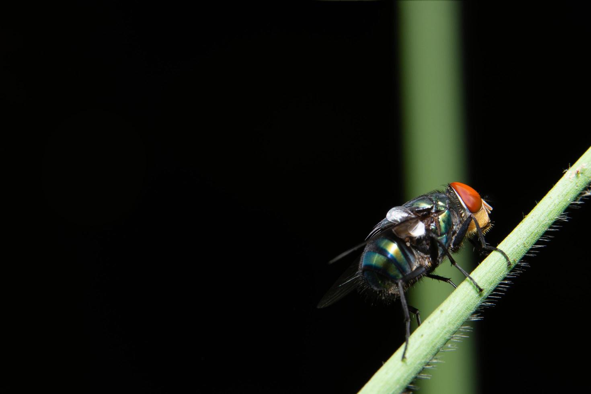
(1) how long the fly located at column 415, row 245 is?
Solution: 1.1 centimetres
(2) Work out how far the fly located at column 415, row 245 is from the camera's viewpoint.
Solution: 3.7 centimetres
